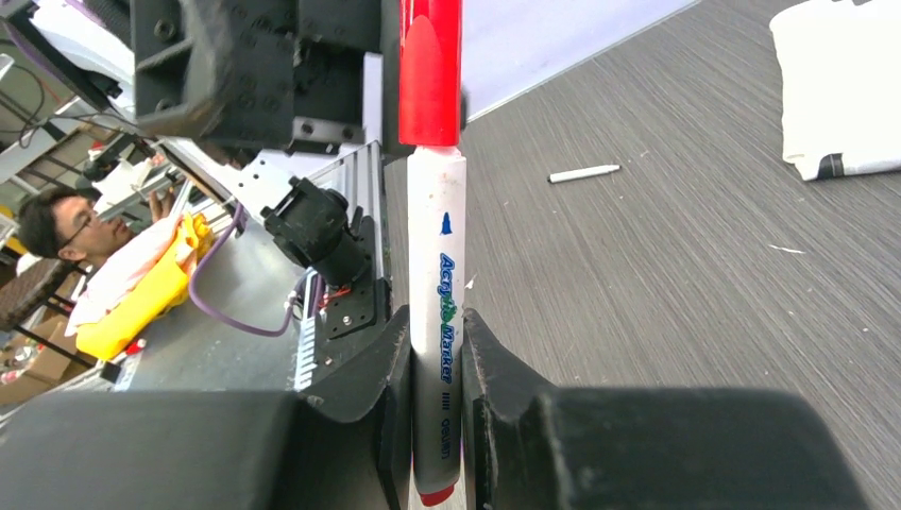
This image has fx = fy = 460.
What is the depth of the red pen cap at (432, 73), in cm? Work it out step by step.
True size: about 1.2 cm
Edge pixels: (399, 72), (460, 74)
Size in the image = sqrt((460 - 399)^2 + (74 - 72)^2) = 61 px
Distance from the camera = focal length * true size / size in the image = 460 * 1.2 / 61 = 9.0 cm
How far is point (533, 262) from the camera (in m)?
0.493
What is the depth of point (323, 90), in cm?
22.3
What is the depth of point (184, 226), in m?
0.865
